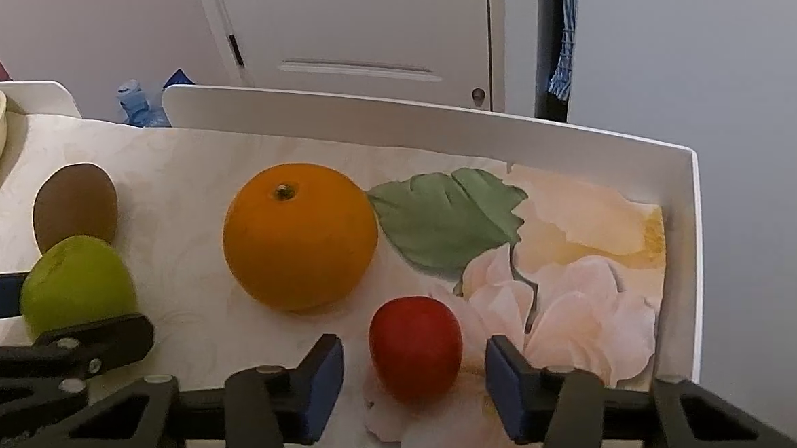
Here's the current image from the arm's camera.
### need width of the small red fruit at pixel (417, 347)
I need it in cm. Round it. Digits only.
3

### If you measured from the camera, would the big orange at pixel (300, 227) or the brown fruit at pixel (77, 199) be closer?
big orange

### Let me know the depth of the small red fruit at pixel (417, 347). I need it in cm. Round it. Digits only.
15

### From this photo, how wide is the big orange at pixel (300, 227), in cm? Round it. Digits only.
6

